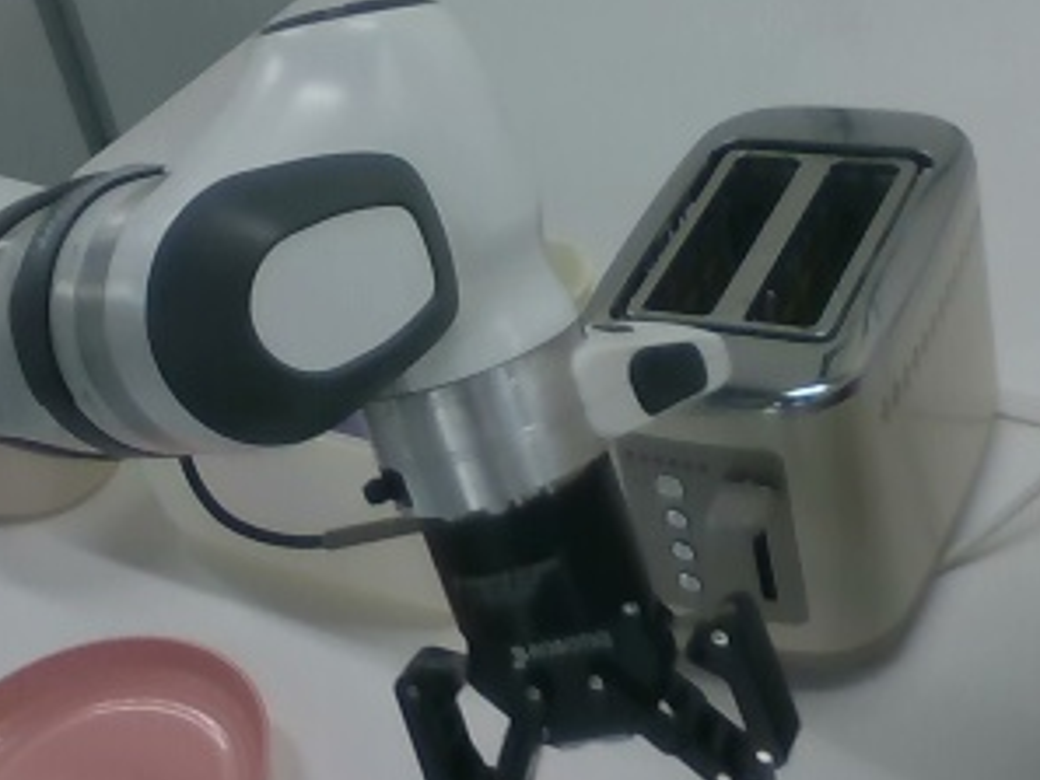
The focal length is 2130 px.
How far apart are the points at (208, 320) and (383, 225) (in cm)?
6.6
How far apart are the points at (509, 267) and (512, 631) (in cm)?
13.1
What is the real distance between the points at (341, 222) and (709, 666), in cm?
22.1
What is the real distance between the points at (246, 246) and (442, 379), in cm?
10.9
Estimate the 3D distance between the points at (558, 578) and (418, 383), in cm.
8.5
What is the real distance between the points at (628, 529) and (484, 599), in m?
0.058
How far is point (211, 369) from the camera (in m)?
0.653
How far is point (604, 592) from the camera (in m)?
0.751
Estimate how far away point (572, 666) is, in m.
0.778
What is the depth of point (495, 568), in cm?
74.6
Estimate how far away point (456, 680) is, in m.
0.805
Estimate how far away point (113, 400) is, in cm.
68.6
